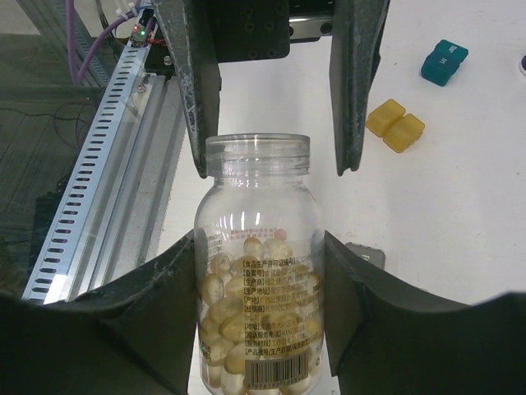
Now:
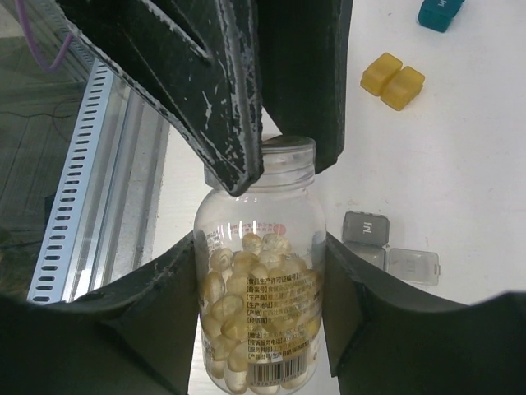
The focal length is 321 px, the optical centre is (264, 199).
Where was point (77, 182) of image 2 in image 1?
[85, 187]
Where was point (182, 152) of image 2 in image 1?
[191, 170]
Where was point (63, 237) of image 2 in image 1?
[65, 240]
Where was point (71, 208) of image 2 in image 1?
[76, 213]
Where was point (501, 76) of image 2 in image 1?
[492, 132]
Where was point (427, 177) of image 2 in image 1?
[422, 217]
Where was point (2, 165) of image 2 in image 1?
out of view
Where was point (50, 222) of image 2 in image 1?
[53, 225]
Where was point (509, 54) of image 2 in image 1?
[499, 114]
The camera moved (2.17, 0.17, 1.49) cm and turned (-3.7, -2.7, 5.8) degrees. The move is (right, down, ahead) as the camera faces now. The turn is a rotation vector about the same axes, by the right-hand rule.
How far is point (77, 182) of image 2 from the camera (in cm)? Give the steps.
Same point in image 1: (85, 187)
Lens distortion: small
With the camera's turn undone = (85, 187) rotated by (3.7, 2.7, -5.8) degrees = (103, 184)
Disparity in x = 103 − 77 = 26 px
Pixels from centre = 103 − 264 = -161 px
Depth = (focal length × move right − pixels from centre × move ahead) / disparity = (321 × 2.17 − (-161) × 1.49) / 26 = (696.57 − (-239.89)) / 26 = 936.46 / 26 = 36.0 cm
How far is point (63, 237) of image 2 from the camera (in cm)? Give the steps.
Same point in image 1: (65, 240)
Lens distortion: small
With the camera's turn undone = (65, 240) rotated by (3.7, 2.7, -5.8) degrees = (91, 237)
Disparity in x = 91 − 63 = 28 px
Pixels from centre = 91 − 264 = -173 px
Depth = (focal length × move right − pixels from centre × move ahead) / disparity = (321 × 2.17 − (-173) × 1.49) / 28 = (696.57 − (-257.77)) / 28 = 954.34 / 28 = 34.1 cm
